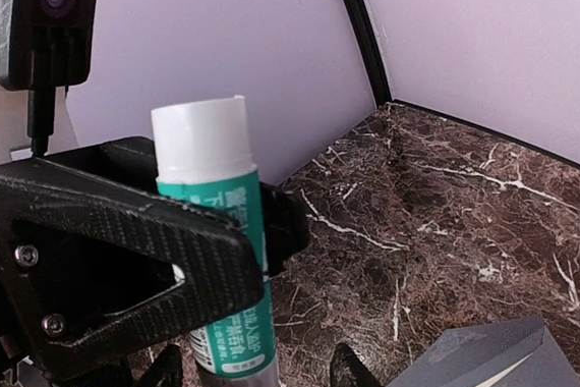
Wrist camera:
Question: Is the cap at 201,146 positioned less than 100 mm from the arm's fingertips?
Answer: Yes

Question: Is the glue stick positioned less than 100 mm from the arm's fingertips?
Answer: Yes

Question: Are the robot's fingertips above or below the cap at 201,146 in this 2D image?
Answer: Below

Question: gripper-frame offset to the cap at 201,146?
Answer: Left 11 mm, up 63 mm, forward 5 mm

